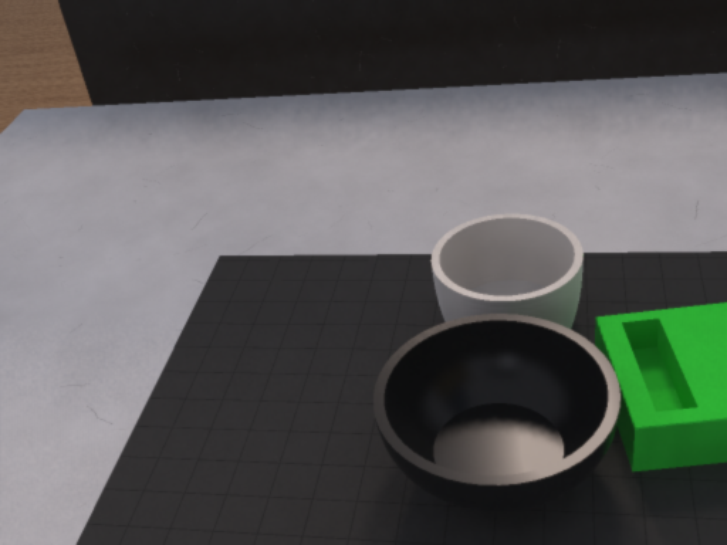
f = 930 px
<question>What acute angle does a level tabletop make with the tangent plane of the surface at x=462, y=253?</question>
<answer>86°.</answer>
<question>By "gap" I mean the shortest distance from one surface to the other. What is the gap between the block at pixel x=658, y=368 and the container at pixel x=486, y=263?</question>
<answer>1.4 centimetres.</answer>
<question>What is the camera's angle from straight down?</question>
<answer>54°.</answer>
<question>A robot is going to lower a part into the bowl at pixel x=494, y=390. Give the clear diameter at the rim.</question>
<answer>9.0 centimetres.</answer>
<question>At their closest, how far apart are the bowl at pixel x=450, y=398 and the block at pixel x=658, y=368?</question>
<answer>0.7 centimetres.</answer>
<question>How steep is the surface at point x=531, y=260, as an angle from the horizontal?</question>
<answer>82°.</answer>
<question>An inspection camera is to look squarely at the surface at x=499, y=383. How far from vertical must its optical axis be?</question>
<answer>46°.</answer>
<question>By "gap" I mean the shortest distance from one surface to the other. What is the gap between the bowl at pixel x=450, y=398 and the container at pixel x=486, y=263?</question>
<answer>1.0 centimetres.</answer>
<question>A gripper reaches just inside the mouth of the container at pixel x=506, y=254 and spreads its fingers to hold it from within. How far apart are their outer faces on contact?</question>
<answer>6.6 centimetres.</answer>
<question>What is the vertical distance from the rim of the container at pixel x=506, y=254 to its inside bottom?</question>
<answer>3.7 centimetres.</answer>
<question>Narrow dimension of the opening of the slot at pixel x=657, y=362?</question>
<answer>1.7 centimetres.</answer>
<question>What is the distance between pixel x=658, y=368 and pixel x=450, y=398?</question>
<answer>9.6 centimetres.</answer>
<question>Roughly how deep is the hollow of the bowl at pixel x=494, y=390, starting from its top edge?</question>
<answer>3.4 centimetres.</answer>
